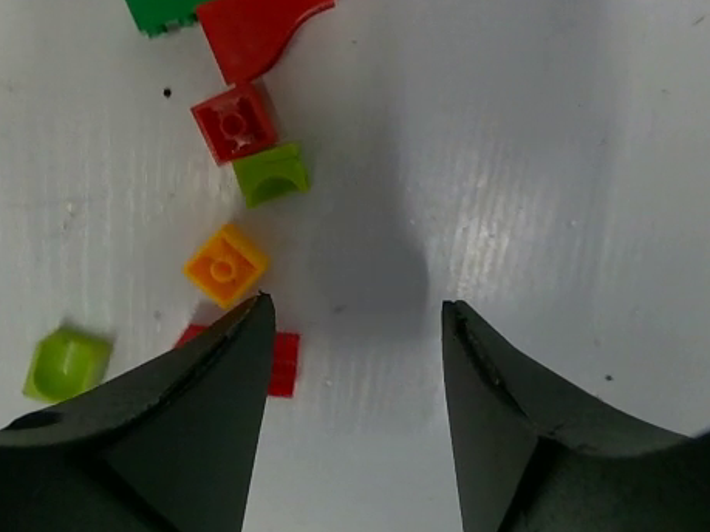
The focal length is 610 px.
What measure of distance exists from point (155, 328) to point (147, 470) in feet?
0.35

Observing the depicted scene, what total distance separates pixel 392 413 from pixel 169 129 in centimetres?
10.3

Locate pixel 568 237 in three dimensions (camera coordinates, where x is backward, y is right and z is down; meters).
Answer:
(-0.170, 0.061, -0.008)

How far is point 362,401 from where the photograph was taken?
0.595 ft

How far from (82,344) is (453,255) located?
0.10 meters

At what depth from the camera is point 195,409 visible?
90 millimetres

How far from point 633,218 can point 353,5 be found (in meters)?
0.10

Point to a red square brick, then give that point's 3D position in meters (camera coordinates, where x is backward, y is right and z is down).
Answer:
(235, 122), at (-0.152, -0.030, -0.036)

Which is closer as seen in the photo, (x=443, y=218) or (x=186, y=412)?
(x=186, y=412)

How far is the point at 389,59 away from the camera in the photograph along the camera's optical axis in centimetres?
15.7

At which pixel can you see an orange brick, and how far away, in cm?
[226,265], 16.1 cm

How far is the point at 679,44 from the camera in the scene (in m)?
0.16

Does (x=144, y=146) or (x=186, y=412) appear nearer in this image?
(x=186, y=412)

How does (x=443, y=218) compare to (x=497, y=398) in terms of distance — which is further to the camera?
(x=443, y=218)

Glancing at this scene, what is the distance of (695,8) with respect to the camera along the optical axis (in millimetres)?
155

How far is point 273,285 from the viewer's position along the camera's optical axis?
6.76 inches

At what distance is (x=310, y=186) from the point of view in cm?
16.5

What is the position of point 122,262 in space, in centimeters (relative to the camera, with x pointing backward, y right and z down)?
(-16.9, -6.4, -0.1)

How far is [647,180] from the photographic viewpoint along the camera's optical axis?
0.17 m

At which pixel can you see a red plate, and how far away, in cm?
(283, 364), 17.1 cm
